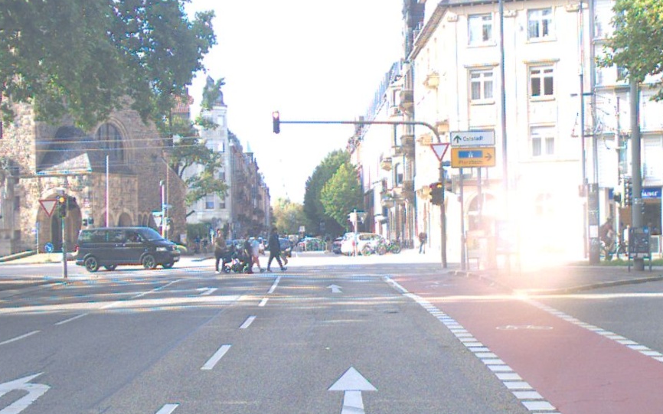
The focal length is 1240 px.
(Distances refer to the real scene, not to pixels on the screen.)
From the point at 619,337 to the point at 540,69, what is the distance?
201 ft

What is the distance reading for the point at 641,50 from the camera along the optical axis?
108 feet

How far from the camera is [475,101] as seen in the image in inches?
3105

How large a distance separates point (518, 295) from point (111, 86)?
95.4 ft

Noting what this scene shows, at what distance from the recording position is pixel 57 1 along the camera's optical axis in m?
36.5

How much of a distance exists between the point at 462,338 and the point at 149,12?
3014 centimetres

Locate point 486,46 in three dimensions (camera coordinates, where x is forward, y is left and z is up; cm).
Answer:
(7847, -988, 977)

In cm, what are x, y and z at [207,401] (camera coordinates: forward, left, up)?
(1124, 112, -168)

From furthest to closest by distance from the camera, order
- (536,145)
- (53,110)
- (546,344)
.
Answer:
(536,145), (53,110), (546,344)

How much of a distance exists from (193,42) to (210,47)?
689mm

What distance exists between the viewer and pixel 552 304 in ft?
80.3

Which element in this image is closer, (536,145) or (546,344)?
(546,344)

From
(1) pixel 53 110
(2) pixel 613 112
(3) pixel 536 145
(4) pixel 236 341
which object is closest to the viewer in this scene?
(4) pixel 236 341

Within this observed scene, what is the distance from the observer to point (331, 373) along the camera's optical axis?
43.8 feet

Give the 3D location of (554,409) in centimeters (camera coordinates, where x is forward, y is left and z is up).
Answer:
(1070, -195, -168)

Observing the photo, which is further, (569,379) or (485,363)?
(485,363)

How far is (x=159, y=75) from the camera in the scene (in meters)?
46.1

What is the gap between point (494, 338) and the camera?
56.7 ft

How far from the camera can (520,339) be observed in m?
17.2

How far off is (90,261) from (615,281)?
25582 millimetres

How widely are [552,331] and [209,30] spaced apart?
106ft

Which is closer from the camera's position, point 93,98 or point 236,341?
point 236,341

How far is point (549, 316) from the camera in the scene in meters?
21.5
